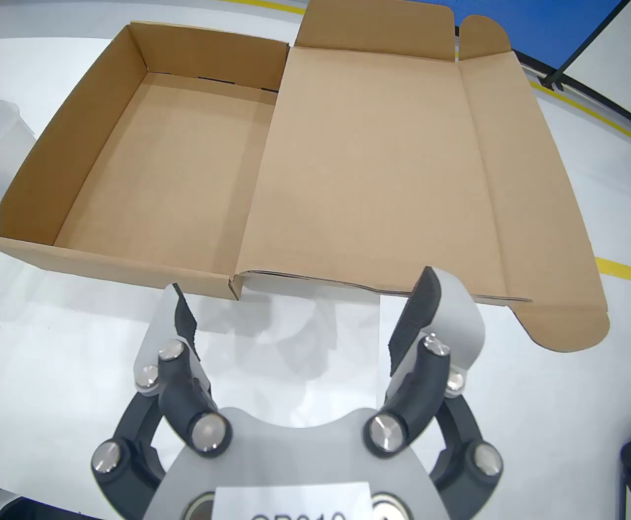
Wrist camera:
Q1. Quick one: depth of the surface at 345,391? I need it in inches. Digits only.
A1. 8.0

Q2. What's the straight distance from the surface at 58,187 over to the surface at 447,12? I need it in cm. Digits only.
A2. 43.3

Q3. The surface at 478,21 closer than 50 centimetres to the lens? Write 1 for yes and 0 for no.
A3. 1

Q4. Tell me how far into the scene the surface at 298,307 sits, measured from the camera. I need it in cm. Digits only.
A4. 22.4

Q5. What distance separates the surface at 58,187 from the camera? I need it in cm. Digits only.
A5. 21.9

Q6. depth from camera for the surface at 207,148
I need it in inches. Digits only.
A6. 10.9

